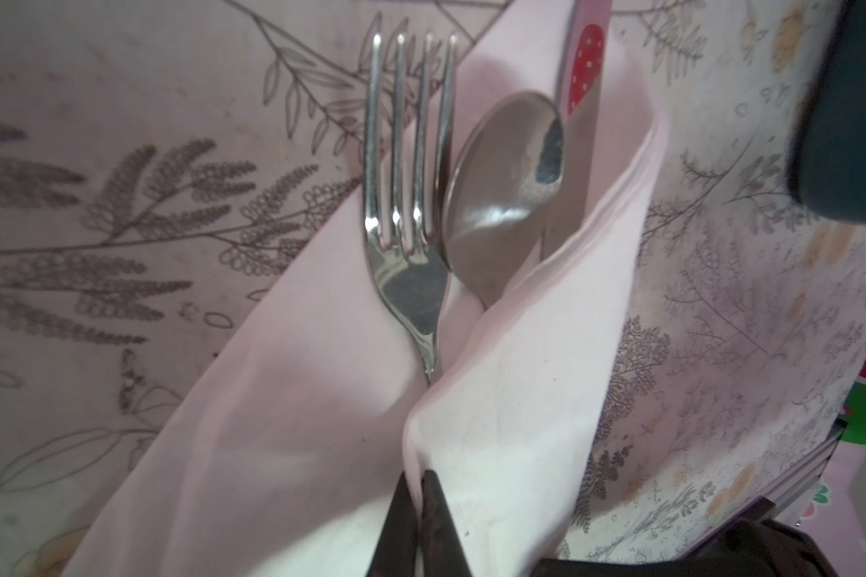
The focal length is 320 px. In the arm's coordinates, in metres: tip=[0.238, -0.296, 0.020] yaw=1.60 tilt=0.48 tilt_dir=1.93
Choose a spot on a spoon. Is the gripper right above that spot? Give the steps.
Spoon: pixel (501, 199)
Spot straight below the gripper: (404, 468)
Gap right in the picture ≈ 0.026 m
Gap up in the picture ≈ 0.075 m
Picture right, in the arm's axes = (cos(yaw), sin(yaw)) = (cos(1.60), sin(1.60)) = (-0.029, 1.000)
Picture up, in the arm's axes = (-sin(yaw), cos(yaw)) = (-1.000, -0.029)
Move = gap right × picture right + gap up × picture up = 0.026 × (-0.029, 1.000) + 0.075 × (-1.000, -0.029) = (-0.076, 0.024) m
Target = tip + move = (0.238, -0.296) + (-0.076, 0.024) = (0.162, -0.272) m
Length of the move = √((-0.076)² + 0.024²) = 0.080 m
Lined up (within 0.02 m)? 0.080 ≥ 0.02, so no
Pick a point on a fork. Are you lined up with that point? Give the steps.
Fork: pixel (405, 225)
Spot straight below the gripper: (404, 468)
Gap right in the picture ≈ 0.001 m
Gap up in the picture ≈ 0.070 m
Picture right, in the arm's axes = (cos(yaw), sin(yaw)) = (cos(1.60), sin(1.60)) = (-0.029, 1.000)
Picture up, in the arm's axes = (-sin(yaw), cos(yaw)) = (-1.000, -0.029)
Move = gap right × picture right + gap up × picture up = 0.001 × (-0.029, 1.000) + 0.070 × (-1.000, -0.029) = (-0.070, -0.001) m
Target = tip + move = (0.238, -0.296) + (-0.070, -0.001) = (0.168, -0.297) m
Length of the move = √((-0.070)² + (-0.001)²) = 0.070 m
Lined up (within 0.02 m)? 0.070 ≥ 0.02, so no
